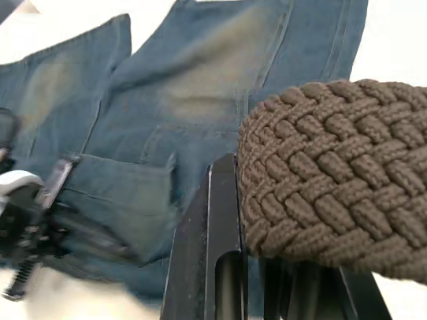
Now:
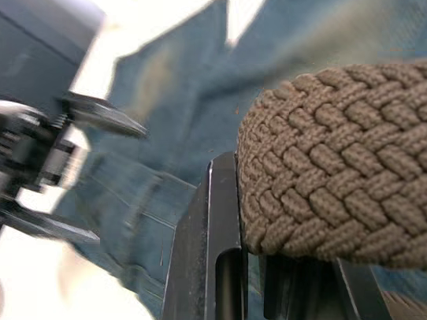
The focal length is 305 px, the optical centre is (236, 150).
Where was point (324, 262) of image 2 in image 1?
on the gripper
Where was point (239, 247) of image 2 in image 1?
on the gripper
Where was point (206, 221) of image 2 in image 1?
on the gripper
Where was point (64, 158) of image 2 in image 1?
out of view
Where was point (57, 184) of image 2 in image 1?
out of view
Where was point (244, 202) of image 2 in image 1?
on the gripper
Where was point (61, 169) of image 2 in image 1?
out of view
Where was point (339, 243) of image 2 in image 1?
on the gripper
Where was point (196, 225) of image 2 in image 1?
on the gripper
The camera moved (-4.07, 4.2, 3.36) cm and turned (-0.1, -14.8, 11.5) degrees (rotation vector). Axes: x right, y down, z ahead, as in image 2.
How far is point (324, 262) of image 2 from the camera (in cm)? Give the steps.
In image 1: it moves with the camera, so can't triangulate
Depth ≈ 6.1 cm
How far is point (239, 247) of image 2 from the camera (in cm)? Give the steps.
In image 1: it moves with the camera, so can't triangulate
Depth ≈ 6.0 cm
